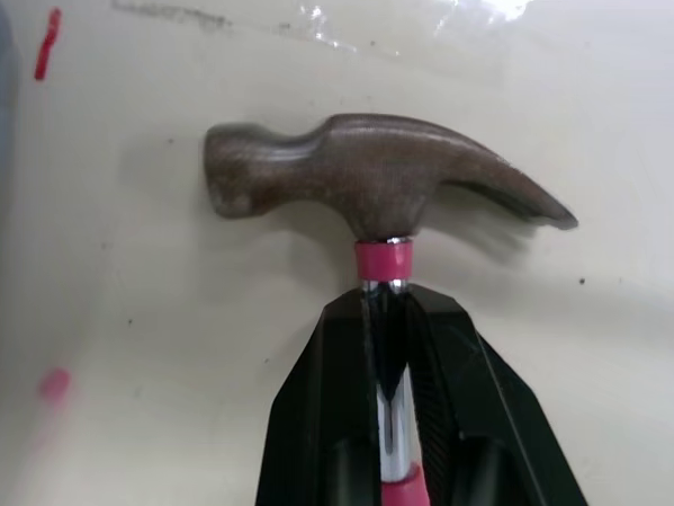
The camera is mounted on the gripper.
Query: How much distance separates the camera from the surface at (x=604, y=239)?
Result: 4.1 inches
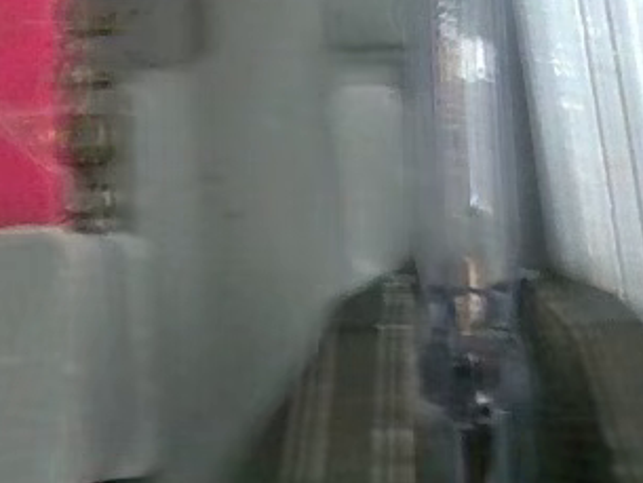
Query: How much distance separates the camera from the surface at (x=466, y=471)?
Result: 3.7 inches
